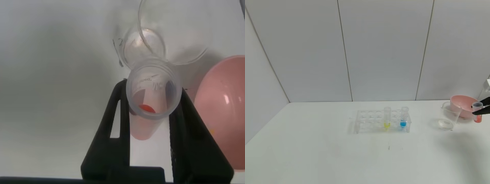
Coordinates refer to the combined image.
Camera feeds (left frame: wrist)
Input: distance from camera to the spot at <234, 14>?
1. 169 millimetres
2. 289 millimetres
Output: 2
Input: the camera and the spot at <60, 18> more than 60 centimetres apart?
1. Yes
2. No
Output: 2
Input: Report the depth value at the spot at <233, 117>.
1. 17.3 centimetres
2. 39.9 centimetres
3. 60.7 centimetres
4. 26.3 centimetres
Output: 4
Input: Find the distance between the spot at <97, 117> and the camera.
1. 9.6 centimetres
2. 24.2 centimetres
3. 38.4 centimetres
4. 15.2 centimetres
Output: 2
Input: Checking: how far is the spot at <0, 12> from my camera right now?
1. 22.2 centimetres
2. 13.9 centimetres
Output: 1
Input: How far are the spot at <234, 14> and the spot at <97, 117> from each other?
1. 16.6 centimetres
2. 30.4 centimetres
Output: 2
